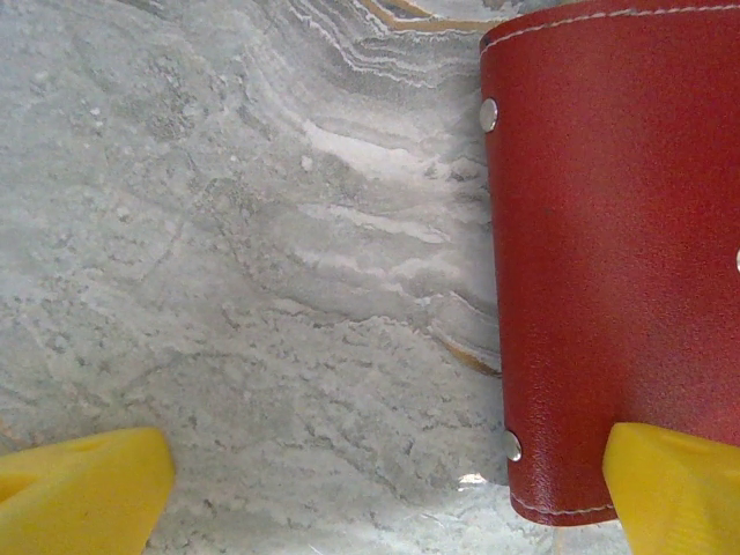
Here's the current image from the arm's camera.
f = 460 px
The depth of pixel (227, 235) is 9.3 centimetres.
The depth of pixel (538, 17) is 8.4 centimetres.
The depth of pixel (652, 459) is 7.8 centimetres.
